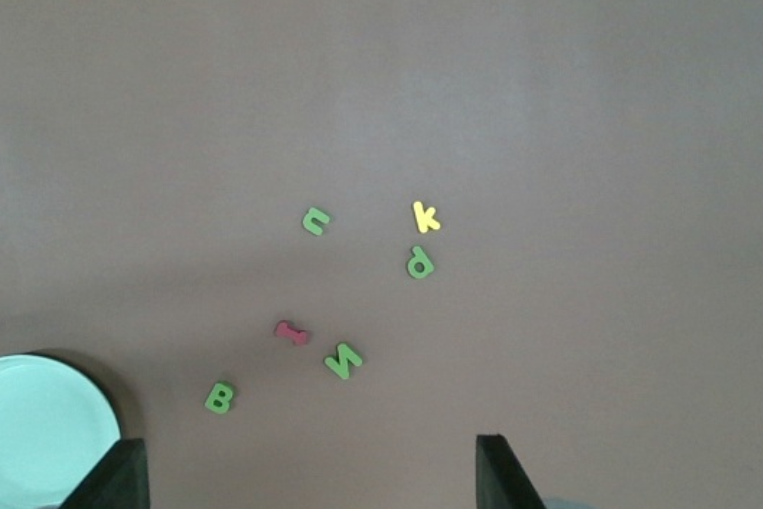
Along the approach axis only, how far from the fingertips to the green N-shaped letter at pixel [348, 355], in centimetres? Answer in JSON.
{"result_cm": 42.3}
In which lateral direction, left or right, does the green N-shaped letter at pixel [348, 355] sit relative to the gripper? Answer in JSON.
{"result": "right"}
